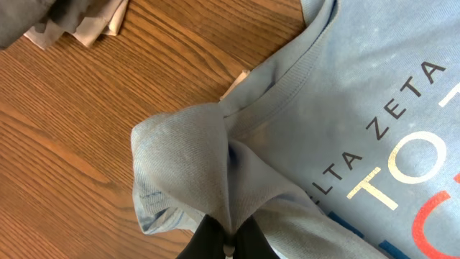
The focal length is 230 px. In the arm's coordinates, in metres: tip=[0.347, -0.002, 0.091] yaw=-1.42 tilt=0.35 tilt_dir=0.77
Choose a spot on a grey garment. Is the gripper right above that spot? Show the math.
Grey garment: at (21, 11)
Going straight down, the gripper lands at: (251, 159)
Error right in the picture ≈ -0.121 m
Error up in the picture ≈ 0.089 m
Picture right, in the arm's axes = (cos(yaw), sin(yaw)) = (cos(-1.42), sin(-1.42)) = (0.150, -0.989)
Picture up, in the arm's axes = (-sin(yaw), cos(yaw)) = (0.989, 0.150)
Move = error right * picture right + error up * picture up = -0.121 * (0.150, -0.989) + 0.089 * (0.989, 0.150) = (0.070, 0.133) m
Goal = tip + move = (0.347, -0.002) + (0.070, 0.133) = (0.417, 0.131) m
Length of the move = sqrt(0.070^2 + 0.133^2) = 0.150 m
Lined up (within 0.02 m)? 0.150 >= 0.02, so no
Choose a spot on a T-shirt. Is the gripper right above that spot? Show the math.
T-shirt: at (341, 111)
Going straight down, the gripper lands at: (251, 159)
Error right in the picture ≈ 0.062 m
Error up in the picture ≈ 0.034 m
Picture right, in the arm's axes = (cos(yaw), sin(yaw)) = (cos(-1.42), sin(-1.42)) = (0.150, -0.989)
Picture up, in the arm's axes = (-sin(yaw), cos(yaw)) = (0.989, 0.150)
Move = error right * picture right + error up * picture up = 0.062 * (0.150, -0.989) + 0.034 * (0.989, 0.150) = (0.043, -0.056) m
Goal = tip + move = (0.347, -0.002) + (0.043, -0.056) = (0.390, -0.058) m
Length of the move = sqrt(0.043^2 + (-0.056)^2) = 0.071 m
Lined up (within 0.02 m)? 0.071 >= 0.02, so no
